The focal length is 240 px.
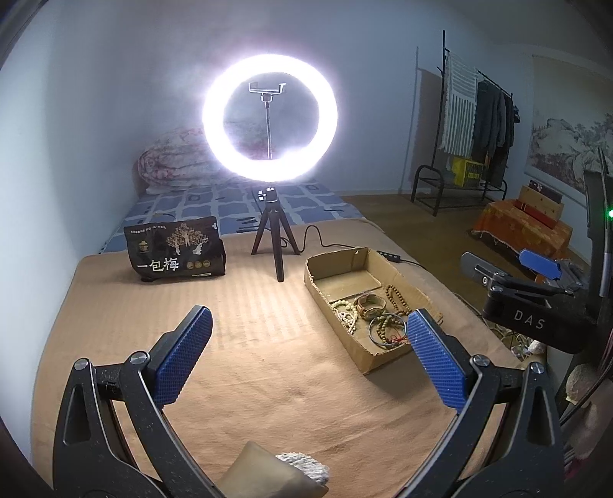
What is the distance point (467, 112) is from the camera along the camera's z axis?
154.2cm

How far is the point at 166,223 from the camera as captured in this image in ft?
1.45

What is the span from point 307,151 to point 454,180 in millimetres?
2033

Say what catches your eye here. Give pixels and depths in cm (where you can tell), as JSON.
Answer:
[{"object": "black snack bag", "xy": [177, 249], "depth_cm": 47.1}, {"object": "box", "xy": [333, 318], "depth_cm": 37.5}, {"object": "folded cloth", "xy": [267, 474]}, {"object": "lit ring light", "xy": [271, 118]}]

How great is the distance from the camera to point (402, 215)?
5.819ft

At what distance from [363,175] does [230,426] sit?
208.5 centimetres

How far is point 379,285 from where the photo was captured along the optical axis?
50.6 cm

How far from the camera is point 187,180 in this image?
3.555ft

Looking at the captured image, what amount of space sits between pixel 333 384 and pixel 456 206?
234.8 centimetres

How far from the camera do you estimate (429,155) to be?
2.14 meters

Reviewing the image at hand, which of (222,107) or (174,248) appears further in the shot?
(174,248)

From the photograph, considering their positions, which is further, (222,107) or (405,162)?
(405,162)

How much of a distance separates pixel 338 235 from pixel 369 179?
154.1 cm

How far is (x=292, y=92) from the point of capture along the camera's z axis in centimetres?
147.9

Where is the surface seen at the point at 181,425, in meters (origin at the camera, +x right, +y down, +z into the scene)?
(-0.176, 0.258, 0.219)

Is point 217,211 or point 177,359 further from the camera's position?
point 217,211

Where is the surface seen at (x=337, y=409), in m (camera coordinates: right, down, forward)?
(0.043, 0.239, 0.272)

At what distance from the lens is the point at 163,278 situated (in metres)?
0.49
